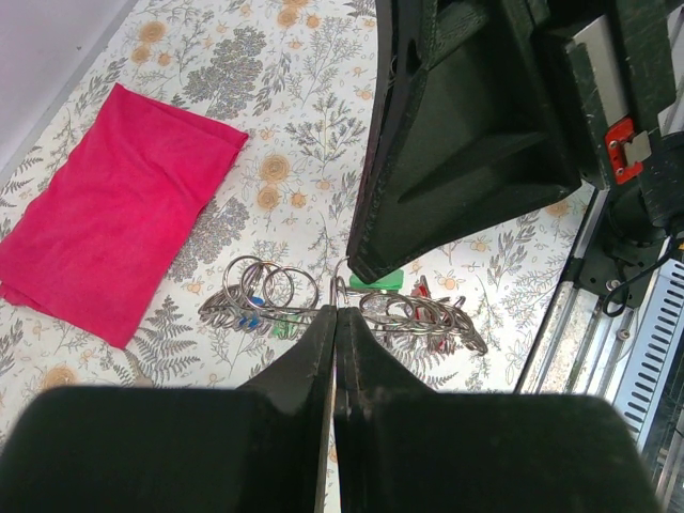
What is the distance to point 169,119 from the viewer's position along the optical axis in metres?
0.553

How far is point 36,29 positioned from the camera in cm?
55.0

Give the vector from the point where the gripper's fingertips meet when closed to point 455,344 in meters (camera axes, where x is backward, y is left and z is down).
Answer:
(-0.310, -0.127, 0.073)

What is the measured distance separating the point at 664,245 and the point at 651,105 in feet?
1.506

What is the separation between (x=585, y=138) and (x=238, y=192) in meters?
0.466

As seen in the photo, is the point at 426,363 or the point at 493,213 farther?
the point at 426,363

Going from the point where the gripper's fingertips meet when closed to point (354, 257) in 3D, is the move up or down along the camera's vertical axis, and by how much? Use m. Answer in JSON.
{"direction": "up", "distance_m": 0.020}

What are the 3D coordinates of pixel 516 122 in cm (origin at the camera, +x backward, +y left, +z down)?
(-12.7, -5.3, -4.3)

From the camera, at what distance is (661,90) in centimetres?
10.4

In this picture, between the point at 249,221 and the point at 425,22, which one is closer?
the point at 425,22

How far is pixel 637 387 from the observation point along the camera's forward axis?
1.421 feet

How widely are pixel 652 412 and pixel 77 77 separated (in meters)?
0.848

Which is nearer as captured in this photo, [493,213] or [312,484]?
[312,484]

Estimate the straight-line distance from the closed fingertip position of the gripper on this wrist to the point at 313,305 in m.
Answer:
0.339

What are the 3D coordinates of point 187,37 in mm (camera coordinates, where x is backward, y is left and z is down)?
(-600, 229, -327)

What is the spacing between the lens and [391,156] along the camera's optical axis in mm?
124

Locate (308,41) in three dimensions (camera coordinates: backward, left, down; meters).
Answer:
(-0.581, 0.051, -0.311)

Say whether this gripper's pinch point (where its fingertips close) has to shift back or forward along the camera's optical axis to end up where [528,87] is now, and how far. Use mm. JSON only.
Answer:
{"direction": "back", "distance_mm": 38}

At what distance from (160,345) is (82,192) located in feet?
0.744

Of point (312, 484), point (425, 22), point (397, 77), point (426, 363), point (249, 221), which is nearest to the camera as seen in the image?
point (312, 484)

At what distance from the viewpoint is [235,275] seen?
50.2 cm

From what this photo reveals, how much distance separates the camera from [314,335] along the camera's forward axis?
110 millimetres

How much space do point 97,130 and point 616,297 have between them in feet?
2.213

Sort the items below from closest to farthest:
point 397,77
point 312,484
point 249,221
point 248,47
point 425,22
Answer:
point 312,484
point 425,22
point 397,77
point 249,221
point 248,47

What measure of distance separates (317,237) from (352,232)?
1.167 feet

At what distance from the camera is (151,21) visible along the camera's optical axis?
614 millimetres

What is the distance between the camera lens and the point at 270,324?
0.483 meters
